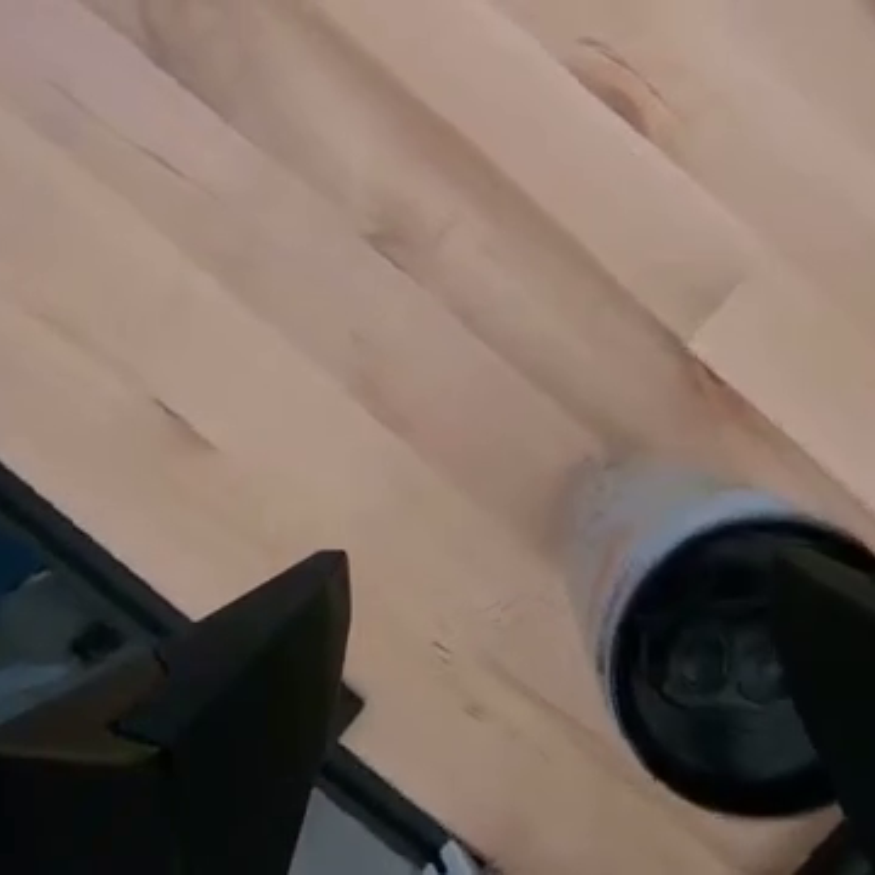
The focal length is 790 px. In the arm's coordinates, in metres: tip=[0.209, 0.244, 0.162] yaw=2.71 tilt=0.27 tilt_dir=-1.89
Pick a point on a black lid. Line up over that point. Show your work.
Black lid: pixel (703, 706)
Spot straight below the gripper: (544, 450)
Error right in the image: about 0.023 m
Error up in the image: about -0.028 m
Image right, in the arm's axes = (cos(yaw), sin(yaw)) = (cos(2.71), sin(2.71)) = (-0.908, 0.418)
Image up, in the arm's axes = (-sin(yaw), cos(yaw)) = (-0.418, -0.908)
Move = error right * image right + error up * image up = 0.023 * (-0.908, 0.418) + (-0.028) * (-0.418, -0.908) = (-0.009, 0.035) m
Target = tip + move = (0.209, 0.244) + (-0.009, 0.035) = (0.200, 0.279) m
Length of the move = sqrt((-0.009)^2 + 0.035^2) = 0.036 m
Lined up already (within 0.02 m)? 0.036 >= 0.02, so no
